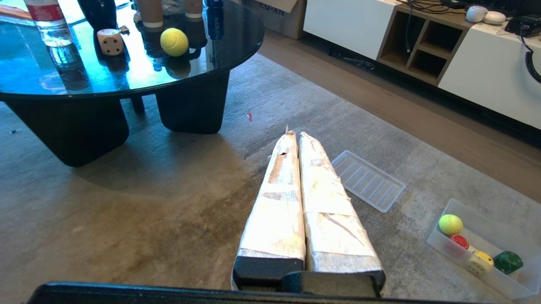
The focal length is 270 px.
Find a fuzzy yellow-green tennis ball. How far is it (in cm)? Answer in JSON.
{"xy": [173, 39], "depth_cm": 65.4}
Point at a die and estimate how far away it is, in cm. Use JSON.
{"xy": [110, 38], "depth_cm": 64.3}
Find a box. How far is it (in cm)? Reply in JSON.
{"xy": [489, 237], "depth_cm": 87.8}
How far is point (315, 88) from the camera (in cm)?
152.5
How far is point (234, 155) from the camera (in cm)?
107.1
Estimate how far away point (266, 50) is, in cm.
183.9
